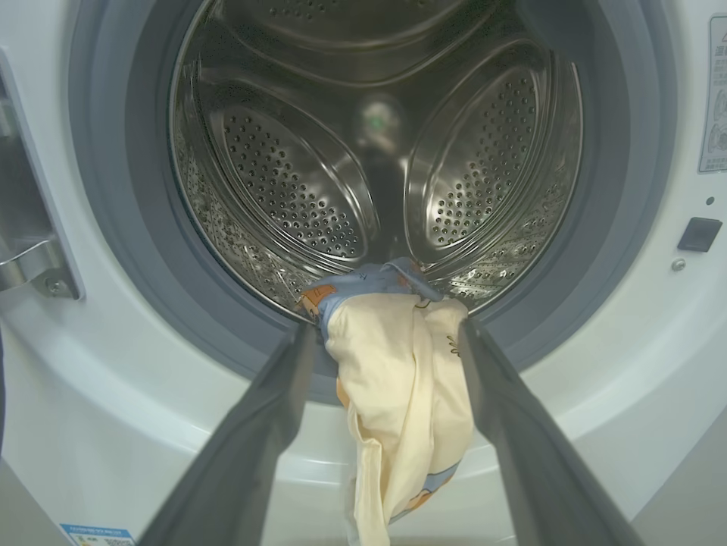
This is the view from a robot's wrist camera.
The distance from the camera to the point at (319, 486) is 13 inches.
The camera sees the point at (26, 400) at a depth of 12 inches.
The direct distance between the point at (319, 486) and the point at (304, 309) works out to 6 inches.
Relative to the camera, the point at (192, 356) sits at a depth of 12 inches.
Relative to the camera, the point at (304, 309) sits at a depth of 14 inches.
